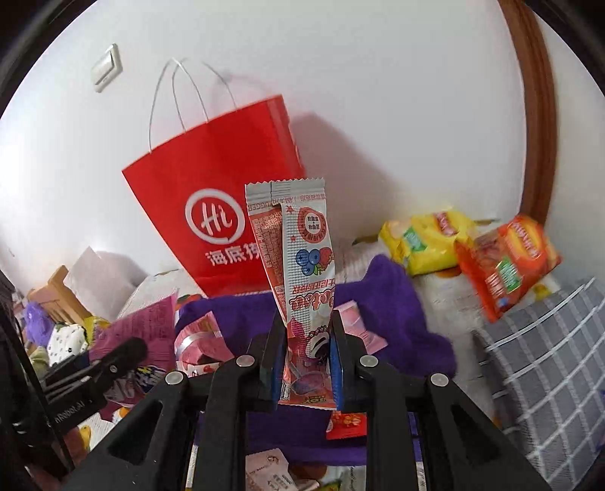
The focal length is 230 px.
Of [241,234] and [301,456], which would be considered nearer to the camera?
[301,456]

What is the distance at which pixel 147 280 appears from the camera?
0.507 meters

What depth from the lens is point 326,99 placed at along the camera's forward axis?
29.1cm

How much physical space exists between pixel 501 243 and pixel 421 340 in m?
0.184

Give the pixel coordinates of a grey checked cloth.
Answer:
(548, 370)

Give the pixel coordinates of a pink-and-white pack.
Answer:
[200, 340]

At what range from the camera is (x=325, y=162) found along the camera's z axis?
0.355 m

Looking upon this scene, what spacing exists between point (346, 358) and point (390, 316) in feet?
0.651

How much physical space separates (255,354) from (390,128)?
366mm

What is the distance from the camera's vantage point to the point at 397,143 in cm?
32.5

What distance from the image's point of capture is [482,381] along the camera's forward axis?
166 mm

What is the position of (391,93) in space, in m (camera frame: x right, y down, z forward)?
(0.129, -0.252, 0.274)

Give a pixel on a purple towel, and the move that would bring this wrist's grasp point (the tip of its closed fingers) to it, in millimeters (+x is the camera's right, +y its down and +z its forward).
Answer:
[397, 314], offset (102, 28, 118)

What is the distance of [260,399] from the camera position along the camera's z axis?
64 mm

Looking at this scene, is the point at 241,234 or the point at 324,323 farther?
the point at 241,234

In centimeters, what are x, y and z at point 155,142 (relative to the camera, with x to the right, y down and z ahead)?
(-28.2, -21.5, 32.7)

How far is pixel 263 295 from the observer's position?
0.318m

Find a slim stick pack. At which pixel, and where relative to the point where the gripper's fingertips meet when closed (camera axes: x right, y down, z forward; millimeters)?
(303, 257), offset (-3, -37, -38)

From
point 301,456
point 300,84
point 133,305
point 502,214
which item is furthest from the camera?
point 133,305

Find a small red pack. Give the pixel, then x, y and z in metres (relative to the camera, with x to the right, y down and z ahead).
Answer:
[348, 423], at (0.037, 0.148, 0.167)

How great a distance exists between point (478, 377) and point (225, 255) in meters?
0.363

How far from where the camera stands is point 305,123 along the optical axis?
1.040ft
